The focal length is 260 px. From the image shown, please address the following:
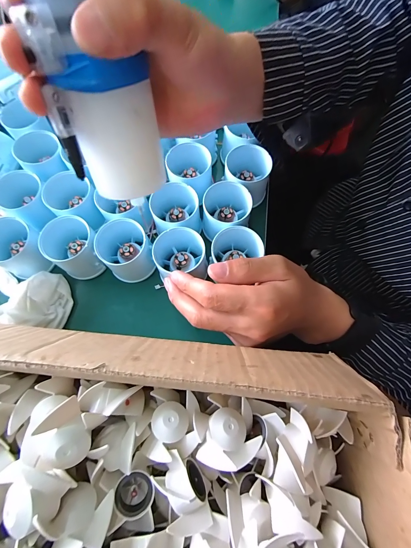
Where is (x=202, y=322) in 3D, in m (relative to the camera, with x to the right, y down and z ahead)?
(-0.002, 0.041, 0.223)

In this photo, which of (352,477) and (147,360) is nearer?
(147,360)

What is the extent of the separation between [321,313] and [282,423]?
0.385 feet

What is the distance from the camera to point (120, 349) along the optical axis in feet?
0.593

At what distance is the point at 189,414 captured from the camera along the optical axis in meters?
0.179

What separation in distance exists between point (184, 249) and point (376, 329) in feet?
0.696

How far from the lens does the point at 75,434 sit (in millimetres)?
148

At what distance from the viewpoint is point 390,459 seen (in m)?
0.149

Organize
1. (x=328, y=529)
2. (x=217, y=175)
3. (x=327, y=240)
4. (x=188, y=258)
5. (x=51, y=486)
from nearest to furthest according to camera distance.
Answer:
1. (x=51, y=486)
2. (x=328, y=529)
3. (x=188, y=258)
4. (x=217, y=175)
5. (x=327, y=240)

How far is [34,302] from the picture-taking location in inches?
10.52

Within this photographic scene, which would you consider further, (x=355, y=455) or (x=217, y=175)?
(x=217, y=175)

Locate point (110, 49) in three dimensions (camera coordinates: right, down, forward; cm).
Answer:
(-4.4, -10.3, 12.0)

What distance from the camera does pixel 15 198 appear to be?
0.297 metres

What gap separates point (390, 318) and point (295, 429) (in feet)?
0.991

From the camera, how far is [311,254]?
50.0cm

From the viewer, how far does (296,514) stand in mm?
153

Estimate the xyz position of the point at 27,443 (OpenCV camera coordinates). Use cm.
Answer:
(-10.0, 9.5, 14.6)

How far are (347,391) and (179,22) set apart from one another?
0.721 feet

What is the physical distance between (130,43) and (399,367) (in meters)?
0.336

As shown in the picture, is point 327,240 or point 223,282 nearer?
point 223,282

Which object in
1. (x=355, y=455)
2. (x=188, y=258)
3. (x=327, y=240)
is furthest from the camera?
(x=327, y=240)

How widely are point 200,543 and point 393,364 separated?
0.760 feet

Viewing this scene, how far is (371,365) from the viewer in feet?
0.880
